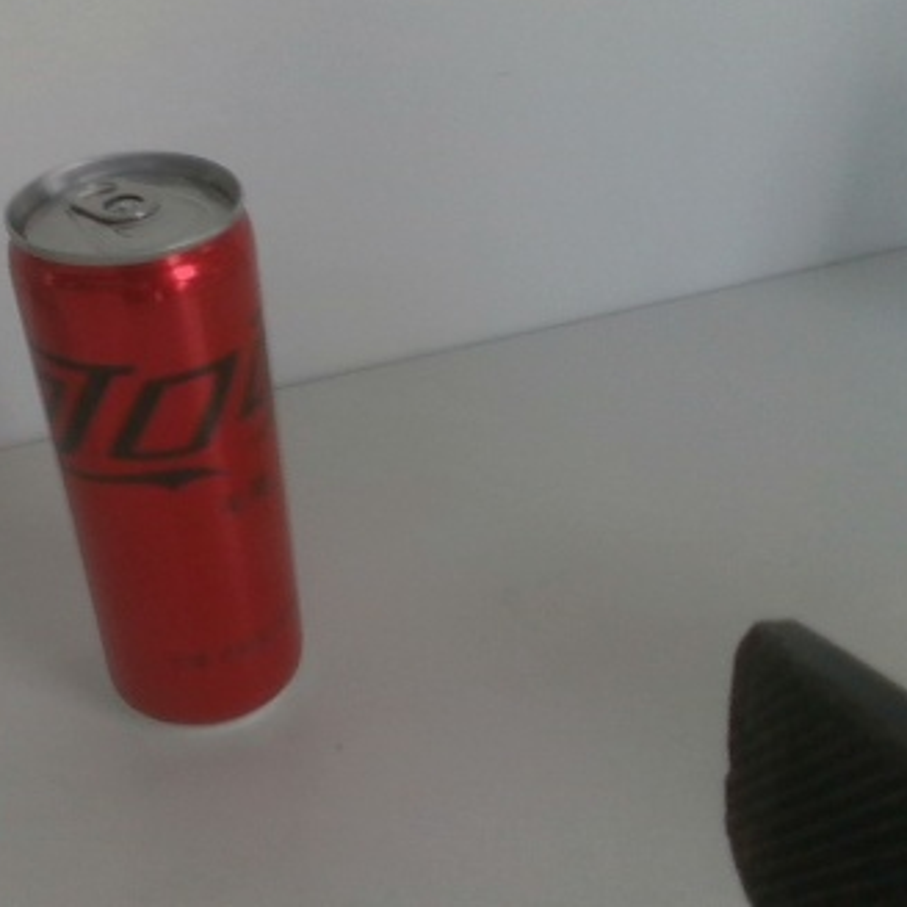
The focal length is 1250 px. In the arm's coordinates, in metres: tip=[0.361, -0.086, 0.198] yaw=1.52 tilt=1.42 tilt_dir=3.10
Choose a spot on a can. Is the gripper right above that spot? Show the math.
Can: pixel (153, 438)
Where the gripper would land: below the picture
Error right in the picture ~ -0.045 m
Error up in the picture ~ 0.152 m
Picture right, in the arm's axes = (cos(yaw), sin(yaw)) = (cos(1.52), sin(1.52)) = (0.051, 0.999)
Picture up, in the arm's axes = (-sin(yaw), cos(yaw)) = (-0.999, 0.051)
Move = error right * picture right + error up * picture up = -0.045 * (0.051, 0.999) + 0.152 * (-0.999, 0.051) = (-0.154, -0.037) m
Goal = tip + move = (0.361, -0.086) + (-0.154, -0.037) = (0.207, -0.123) m
Distance to move = sqrt((-0.154)**2 + (-0.037)**2) = 0.158 m
Lined up (within 0.02 m)? 0.158 >= 0.02, so no
